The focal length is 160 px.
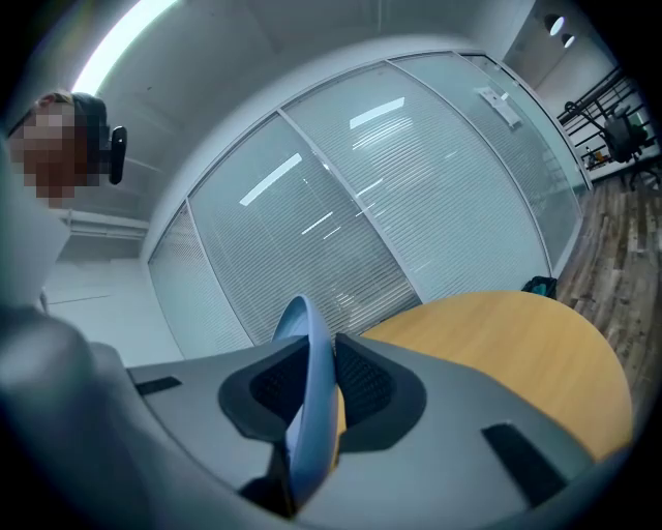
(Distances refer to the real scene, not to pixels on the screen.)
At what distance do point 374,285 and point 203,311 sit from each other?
1.330 m

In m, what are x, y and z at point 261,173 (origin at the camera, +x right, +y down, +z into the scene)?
(-0.476, -0.599, 0.945)

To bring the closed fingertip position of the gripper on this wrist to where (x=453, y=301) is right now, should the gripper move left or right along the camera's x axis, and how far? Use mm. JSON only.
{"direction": "right", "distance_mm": 499}

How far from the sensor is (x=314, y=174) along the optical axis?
88.1 cm

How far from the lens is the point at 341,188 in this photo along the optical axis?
858 millimetres

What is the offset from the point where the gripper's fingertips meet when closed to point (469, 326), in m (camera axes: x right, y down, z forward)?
(0.419, 0.144, 0.244)

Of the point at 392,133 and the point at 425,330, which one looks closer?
the point at 425,330

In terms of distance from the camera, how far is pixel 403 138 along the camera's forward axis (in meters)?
0.777

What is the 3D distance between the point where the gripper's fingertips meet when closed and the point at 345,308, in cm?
79.4

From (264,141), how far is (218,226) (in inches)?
28.31

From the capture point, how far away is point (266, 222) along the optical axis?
3.082 feet

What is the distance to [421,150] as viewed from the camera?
0.761m

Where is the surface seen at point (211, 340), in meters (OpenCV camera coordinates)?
(-0.986, 0.664, 1.029)

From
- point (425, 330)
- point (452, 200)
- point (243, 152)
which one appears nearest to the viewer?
point (425, 330)

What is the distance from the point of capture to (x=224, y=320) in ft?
3.260

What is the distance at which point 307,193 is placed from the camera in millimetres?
891

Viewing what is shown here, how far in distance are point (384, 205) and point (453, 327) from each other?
670 millimetres

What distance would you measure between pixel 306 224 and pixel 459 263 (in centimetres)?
92.1

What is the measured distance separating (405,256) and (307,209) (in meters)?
0.618

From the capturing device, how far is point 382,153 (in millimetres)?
805

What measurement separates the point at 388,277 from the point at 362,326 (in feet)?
1.032

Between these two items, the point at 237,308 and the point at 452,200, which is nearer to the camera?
the point at 452,200

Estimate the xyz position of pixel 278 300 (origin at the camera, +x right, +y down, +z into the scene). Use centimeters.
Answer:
(-32.1, 25.3, 93.1)

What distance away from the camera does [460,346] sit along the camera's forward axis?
0.313 m

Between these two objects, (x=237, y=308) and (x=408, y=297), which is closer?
(x=408, y=297)

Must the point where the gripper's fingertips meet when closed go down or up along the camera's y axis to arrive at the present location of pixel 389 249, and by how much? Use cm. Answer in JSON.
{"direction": "up", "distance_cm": 10.7}

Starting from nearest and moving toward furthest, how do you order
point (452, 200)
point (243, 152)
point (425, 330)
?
point (425, 330), point (452, 200), point (243, 152)
